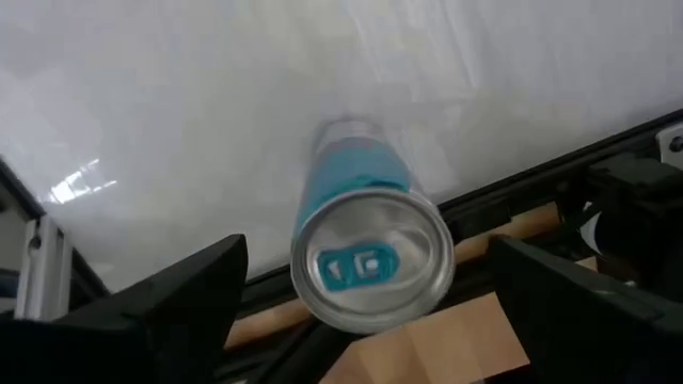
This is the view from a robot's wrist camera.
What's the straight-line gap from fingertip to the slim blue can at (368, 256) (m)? 0.002 m from the fingertips.
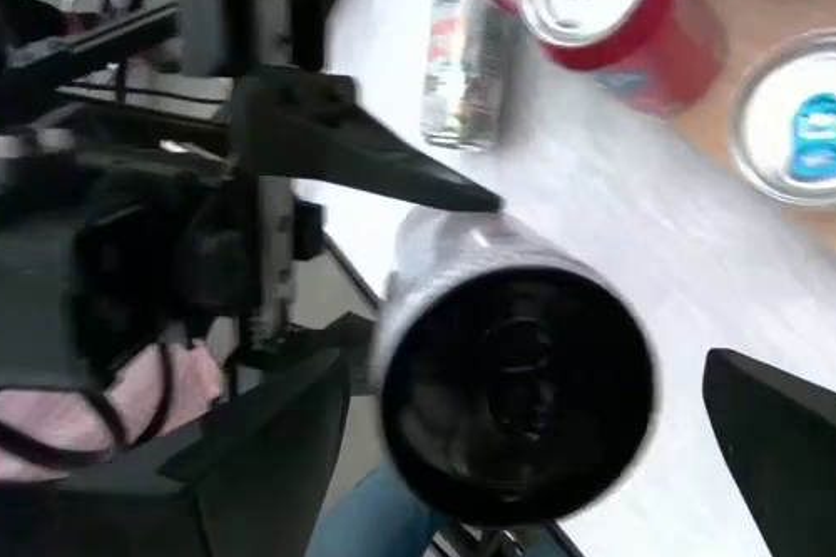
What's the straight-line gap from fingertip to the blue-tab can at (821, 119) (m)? 0.124 m from the fingertips.
